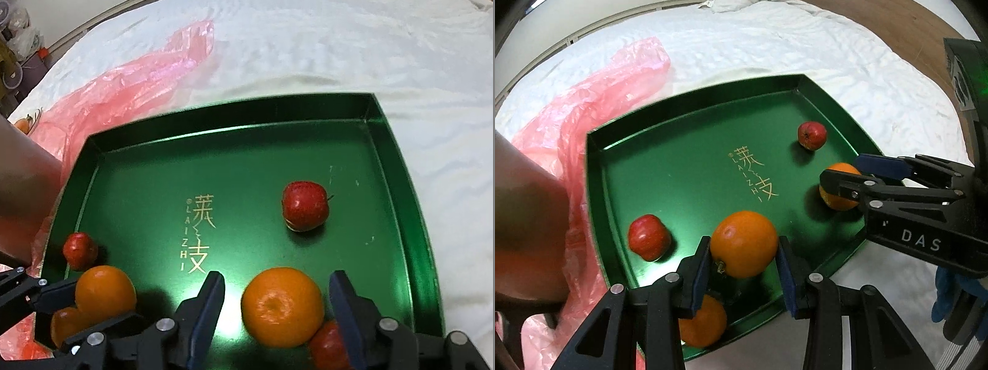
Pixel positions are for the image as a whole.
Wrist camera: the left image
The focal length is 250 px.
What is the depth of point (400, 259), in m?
0.153
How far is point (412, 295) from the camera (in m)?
0.138
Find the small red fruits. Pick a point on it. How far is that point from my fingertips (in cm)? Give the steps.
Where the fingertips would meet: pixel (279, 280), depth ≈ 12.9 cm
Small red fruits: pixel (305, 211), depth ≈ 14.7 cm
Ahead = object depth - fingertip depth = 14.7 - 12.9 = 1.8 cm
Right of the fingertips ≈ 1.5 cm
Down from the fingertips ≈ -3.7 cm
Total distance = √(ahead² + right² + down²) = √(1.8² + 1.5² + (-3.7)²) = 4.4 cm
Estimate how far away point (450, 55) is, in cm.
27.3
